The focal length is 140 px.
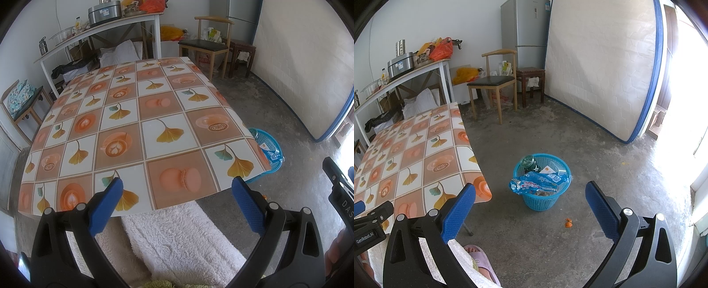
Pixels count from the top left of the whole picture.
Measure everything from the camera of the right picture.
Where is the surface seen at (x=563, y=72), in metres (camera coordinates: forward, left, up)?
(1.435, -0.416, 0.888)

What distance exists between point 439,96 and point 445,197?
158.8 centimetres

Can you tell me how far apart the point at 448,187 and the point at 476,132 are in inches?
41.00

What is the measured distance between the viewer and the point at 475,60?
1.807 metres

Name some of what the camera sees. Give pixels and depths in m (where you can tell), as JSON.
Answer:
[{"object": "green glass bottle", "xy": [530, 163]}, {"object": "blue wrapper", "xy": [537, 184], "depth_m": 0.527}, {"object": "chair", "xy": [495, 82], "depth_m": 1.122}, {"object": "orange scrap", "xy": [568, 223], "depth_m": 0.570}, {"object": "blue plastic basket", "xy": [542, 195], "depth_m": 0.532}, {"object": "pink slipper", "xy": [480, 259]}]

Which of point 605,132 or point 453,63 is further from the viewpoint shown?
point 453,63

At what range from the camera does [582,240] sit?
49.6 centimetres

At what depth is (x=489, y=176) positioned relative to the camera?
80.9 cm

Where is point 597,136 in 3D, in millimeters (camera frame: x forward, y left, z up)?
(1123, -612, 84)

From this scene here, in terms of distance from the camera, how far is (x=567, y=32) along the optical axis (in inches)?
44.78

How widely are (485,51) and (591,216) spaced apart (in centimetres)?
252.2

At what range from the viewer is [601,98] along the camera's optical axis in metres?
1.126

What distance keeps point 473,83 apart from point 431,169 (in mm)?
1187

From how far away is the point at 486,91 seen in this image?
1471mm

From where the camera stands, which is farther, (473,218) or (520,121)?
(520,121)

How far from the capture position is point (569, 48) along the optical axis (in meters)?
1.218

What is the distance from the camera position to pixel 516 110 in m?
1.503

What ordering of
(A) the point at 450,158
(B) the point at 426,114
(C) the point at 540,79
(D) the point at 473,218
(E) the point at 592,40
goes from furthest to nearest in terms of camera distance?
(C) the point at 540,79 → (E) the point at 592,40 → (D) the point at 473,218 → (B) the point at 426,114 → (A) the point at 450,158
